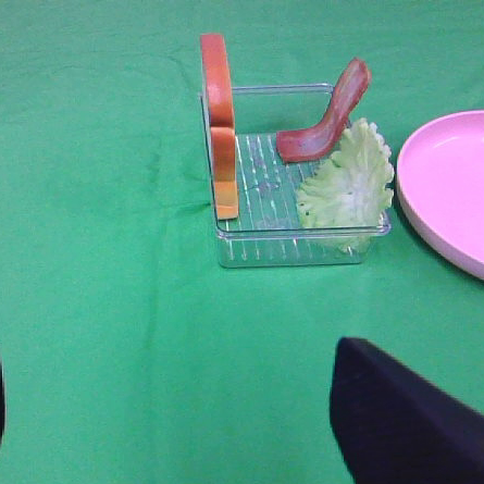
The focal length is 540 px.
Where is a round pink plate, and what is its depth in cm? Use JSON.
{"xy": [461, 185], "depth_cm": 48.8}
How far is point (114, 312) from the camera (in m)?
0.42
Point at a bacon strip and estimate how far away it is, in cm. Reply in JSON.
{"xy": [325, 124], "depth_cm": 52.8}
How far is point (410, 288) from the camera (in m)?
0.43
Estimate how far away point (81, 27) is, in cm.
69.6
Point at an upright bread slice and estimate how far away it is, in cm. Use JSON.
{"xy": [221, 131], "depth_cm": 40.2}
